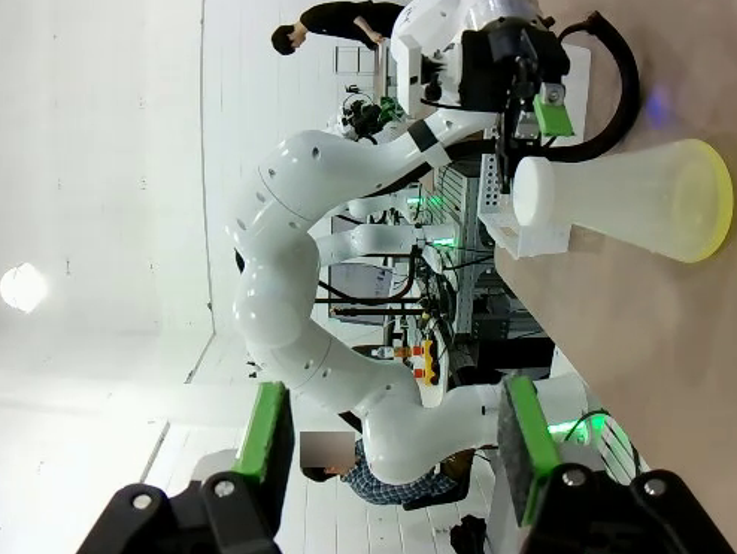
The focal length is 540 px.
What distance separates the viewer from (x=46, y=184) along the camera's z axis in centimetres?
398.5

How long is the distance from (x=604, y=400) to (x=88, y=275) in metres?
4.678

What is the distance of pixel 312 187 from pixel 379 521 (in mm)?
2917

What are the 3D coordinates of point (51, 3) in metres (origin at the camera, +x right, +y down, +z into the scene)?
(-2.599, -2.195, 3.474)

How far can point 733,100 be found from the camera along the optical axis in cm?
34.5

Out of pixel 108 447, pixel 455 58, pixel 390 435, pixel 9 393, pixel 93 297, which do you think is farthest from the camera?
pixel 93 297

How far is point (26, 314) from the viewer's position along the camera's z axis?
14.180 ft

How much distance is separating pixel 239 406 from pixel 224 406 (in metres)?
0.119

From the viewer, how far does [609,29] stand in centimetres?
48.1

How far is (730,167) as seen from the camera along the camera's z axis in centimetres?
35.8

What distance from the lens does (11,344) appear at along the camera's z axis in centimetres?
434.9

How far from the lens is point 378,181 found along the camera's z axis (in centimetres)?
66.7

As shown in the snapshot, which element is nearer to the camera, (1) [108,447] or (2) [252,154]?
(1) [108,447]

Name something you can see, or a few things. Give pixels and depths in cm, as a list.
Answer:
- flask (630, 196): 36.8 cm

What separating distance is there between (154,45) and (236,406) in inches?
115.53

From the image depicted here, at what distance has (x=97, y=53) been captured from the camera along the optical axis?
3.721 meters

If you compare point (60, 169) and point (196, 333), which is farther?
point (196, 333)

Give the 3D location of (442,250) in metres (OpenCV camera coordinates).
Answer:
(0.273, -0.099, 1.985)
